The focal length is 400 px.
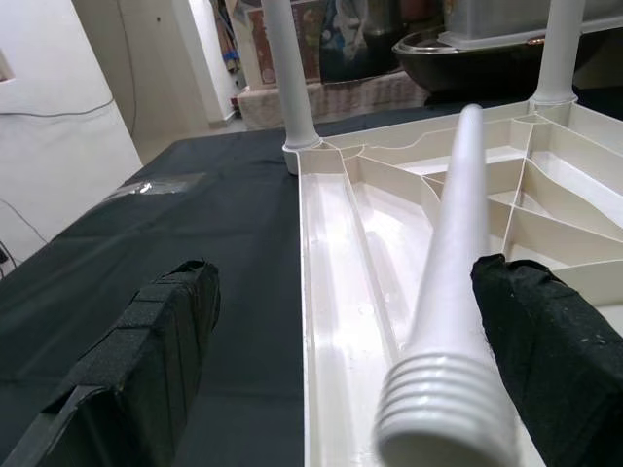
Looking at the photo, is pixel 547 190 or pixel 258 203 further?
pixel 258 203

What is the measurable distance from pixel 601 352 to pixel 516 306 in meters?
0.02

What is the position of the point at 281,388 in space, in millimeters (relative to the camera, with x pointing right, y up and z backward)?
(-19, -93, -230)

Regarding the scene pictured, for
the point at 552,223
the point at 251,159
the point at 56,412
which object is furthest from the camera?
the point at 251,159

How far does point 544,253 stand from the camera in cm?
26.3

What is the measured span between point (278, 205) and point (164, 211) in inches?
6.05

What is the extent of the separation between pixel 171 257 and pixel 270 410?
0.21m

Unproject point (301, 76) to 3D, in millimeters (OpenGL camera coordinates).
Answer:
(-16, 184, -471)

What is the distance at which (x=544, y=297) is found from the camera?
0.246ft

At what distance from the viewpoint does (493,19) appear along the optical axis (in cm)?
60.9

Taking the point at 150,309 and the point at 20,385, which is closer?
the point at 150,309

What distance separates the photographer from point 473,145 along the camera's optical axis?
287 mm

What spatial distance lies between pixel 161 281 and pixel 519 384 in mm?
79

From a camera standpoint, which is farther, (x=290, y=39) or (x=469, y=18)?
(x=469, y=18)

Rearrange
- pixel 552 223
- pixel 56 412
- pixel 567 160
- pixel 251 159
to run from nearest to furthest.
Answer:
pixel 56 412 < pixel 552 223 < pixel 567 160 < pixel 251 159

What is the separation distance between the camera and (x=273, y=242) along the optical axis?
37.3cm

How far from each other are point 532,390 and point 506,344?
1.1cm

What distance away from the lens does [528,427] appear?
0.08m

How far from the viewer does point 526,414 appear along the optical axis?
80 mm

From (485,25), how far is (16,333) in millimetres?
720

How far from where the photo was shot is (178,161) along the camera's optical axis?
651mm

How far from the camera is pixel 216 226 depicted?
0.42 meters

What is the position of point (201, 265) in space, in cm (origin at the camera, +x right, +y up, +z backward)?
(-3.0, -0.9, -10.4)
